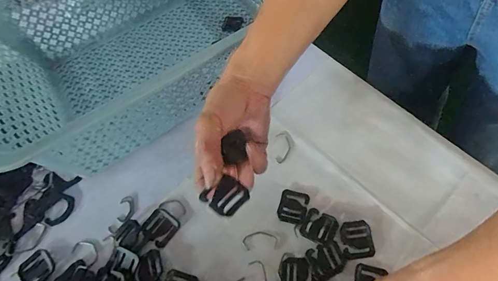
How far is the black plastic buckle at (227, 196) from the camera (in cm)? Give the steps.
Endpoints: (211, 209), (239, 181)
True span ≈ 3.1 cm
Apparent span = √((239 - 211)² + (209 - 181)²) = 40 px
Focal length ≈ 330 px
Distance = focal length × true span / apparent span = 330 × 3.1 / 40 = 25.6 cm
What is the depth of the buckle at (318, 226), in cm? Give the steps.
Endpoints: (303, 220), (334, 235)
True span ≈ 3.6 cm
Apparent span = √((334 - 303)² + (235 - 220)²) = 34 px
Distance = focal length × true span / apparent span = 330 × 3.6 / 34 = 34.9 cm
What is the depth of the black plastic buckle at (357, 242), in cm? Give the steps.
Endpoints: (353, 221), (360, 259)
True span ≈ 3.9 cm
Apparent span = √((360 - 353)² + (259 - 221)²) = 39 px
Distance = focal length × true span / apparent span = 330 × 3.9 / 39 = 33.0 cm
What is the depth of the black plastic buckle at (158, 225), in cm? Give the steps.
Endpoints: (170, 213), (145, 244)
True span ≈ 4.3 cm
Apparent span = √((170 - 145)² + (244 - 213)²) = 40 px
Distance = focal length × true span / apparent span = 330 × 4.3 / 40 = 35.5 cm
